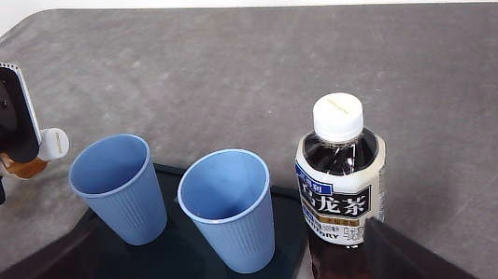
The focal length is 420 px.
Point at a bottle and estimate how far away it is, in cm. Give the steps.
Position in the image: (339, 165)
Endpoints: (301, 197), (383, 197)
Size in the image = 383 - 301 = 82 px
True size: about 5.5 cm
Depth = focal length * true size / size in the image = 420 * 5.5 / 82 = 28.2 cm
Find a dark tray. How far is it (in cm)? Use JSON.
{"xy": [175, 272], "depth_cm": 43.1}
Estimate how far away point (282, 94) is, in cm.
60.1
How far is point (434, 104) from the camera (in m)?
0.53
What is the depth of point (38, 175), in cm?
58.5
